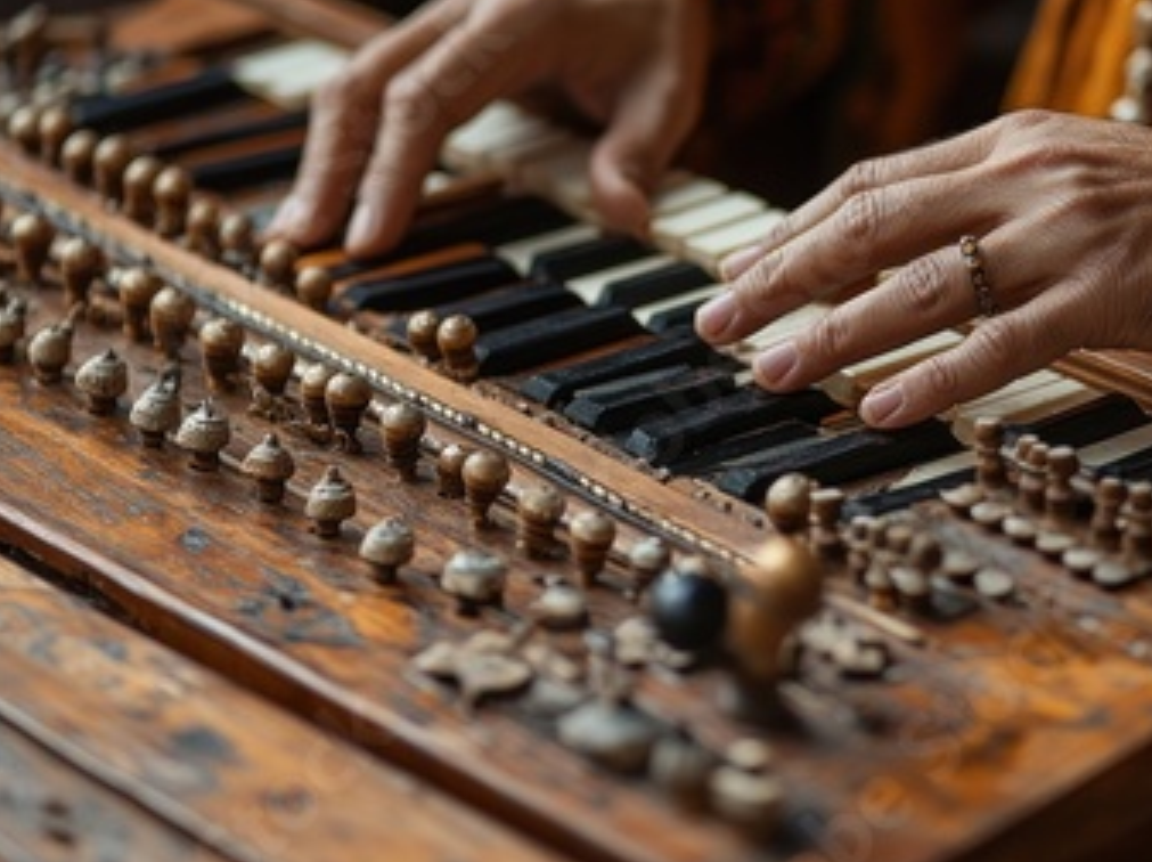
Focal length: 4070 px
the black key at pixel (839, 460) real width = 12 millimetres.
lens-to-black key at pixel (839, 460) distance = 1037 millimetres.
